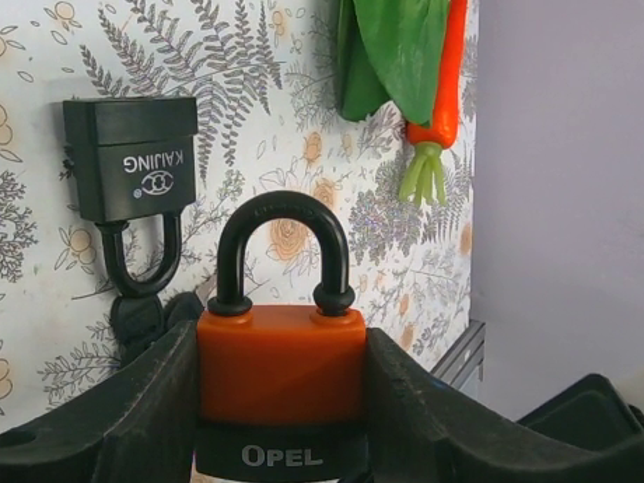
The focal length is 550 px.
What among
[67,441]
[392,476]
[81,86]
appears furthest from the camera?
[81,86]

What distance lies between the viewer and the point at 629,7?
576 mm

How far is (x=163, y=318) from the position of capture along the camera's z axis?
0.864 ft

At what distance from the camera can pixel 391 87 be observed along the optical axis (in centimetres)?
34.2

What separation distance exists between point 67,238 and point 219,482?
184 millimetres

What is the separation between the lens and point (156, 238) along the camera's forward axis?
0.26 m

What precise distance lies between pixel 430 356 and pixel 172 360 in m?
0.54

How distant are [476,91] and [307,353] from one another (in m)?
0.58

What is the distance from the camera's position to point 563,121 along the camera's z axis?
0.63 meters

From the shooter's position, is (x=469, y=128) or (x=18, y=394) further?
(x=469, y=128)

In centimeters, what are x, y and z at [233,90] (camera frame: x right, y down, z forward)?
(-4.8, -8.1, 29.8)

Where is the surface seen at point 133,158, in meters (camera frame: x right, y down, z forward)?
(-0.075, -0.033, 0.216)

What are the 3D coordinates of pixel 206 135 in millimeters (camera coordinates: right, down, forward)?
(-60, -55, 285)

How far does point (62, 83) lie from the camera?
8.41 inches

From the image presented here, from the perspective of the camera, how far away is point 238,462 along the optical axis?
0.13 metres

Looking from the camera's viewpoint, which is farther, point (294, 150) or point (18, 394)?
point (294, 150)

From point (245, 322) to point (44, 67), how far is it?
0.15 metres

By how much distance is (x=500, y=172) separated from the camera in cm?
67.9

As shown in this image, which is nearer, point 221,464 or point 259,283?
point 221,464

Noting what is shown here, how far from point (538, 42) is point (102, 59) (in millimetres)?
531

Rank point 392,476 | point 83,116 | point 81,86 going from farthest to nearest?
point 81,86 → point 83,116 → point 392,476

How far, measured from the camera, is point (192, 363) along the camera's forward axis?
12.3cm

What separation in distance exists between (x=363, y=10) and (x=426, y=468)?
1.017 ft
